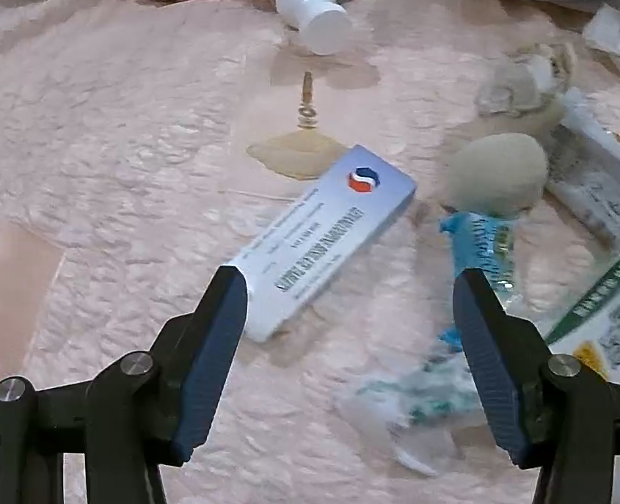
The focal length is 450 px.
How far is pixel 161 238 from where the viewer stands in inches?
10.05

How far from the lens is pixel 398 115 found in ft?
0.984

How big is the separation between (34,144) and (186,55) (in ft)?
0.475

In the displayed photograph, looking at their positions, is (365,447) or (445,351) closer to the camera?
(365,447)

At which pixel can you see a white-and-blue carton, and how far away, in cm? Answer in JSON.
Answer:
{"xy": [326, 243], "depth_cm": 23.1}

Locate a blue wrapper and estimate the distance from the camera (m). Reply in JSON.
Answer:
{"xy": [478, 250], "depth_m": 0.208}

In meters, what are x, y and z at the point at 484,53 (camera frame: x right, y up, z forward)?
(0.142, 0.158, 0.322)

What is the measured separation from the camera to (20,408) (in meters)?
0.070

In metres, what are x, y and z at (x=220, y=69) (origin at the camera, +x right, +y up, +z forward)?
(-0.070, 0.136, 0.320)

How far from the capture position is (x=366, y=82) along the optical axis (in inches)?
12.63

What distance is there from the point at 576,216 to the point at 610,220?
0.079 feet

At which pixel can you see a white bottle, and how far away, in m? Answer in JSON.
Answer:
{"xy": [306, 8], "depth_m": 0.299}

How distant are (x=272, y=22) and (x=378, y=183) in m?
0.191

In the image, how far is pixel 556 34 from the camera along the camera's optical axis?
0.309 meters

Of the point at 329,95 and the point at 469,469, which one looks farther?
the point at 329,95

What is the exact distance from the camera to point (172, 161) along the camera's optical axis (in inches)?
11.17

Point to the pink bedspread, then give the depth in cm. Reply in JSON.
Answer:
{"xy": [78, 144], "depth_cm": 29.6}

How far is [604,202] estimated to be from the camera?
22.3cm

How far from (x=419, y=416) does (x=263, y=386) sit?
0.244ft

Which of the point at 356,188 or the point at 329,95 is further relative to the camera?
the point at 329,95

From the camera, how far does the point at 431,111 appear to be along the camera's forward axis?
0.980ft

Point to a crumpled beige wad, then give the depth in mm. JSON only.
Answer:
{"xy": [495, 176], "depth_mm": 216}
